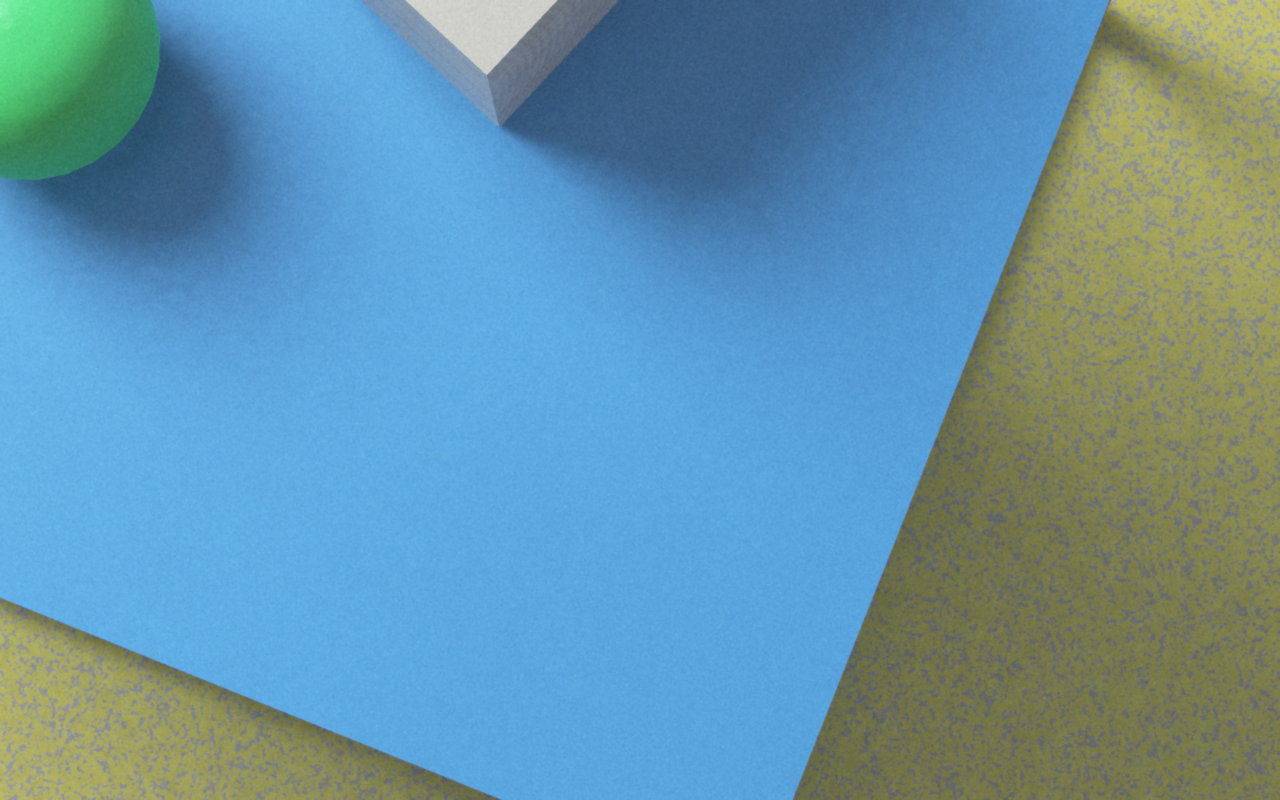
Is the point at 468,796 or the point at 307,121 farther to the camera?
the point at 468,796

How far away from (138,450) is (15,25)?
0.120 metres

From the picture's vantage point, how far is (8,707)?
4.888 ft

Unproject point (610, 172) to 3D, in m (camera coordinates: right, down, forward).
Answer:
(-0.008, -0.058, 1.191)

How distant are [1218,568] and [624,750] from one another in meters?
0.368

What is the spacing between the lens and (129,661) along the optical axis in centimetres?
149.1

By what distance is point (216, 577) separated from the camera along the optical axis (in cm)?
118.2

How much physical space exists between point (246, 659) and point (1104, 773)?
0.397 meters

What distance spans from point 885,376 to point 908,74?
0.078 m

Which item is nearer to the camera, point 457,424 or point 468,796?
point 457,424

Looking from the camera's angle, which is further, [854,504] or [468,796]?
[468,796]

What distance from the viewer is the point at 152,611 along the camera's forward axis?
1.181 meters

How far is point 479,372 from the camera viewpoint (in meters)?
1.187

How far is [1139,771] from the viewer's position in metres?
1.485

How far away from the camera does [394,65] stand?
119.4cm

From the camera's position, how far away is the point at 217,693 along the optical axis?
4.888ft

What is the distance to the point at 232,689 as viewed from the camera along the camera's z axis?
1179mm

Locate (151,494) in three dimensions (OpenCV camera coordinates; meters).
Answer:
(-0.124, 0.024, 1.184)

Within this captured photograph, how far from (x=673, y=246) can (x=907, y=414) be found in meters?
0.073

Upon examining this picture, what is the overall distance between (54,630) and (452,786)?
137 millimetres

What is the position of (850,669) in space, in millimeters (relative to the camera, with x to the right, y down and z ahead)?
(67, 86, 1489)
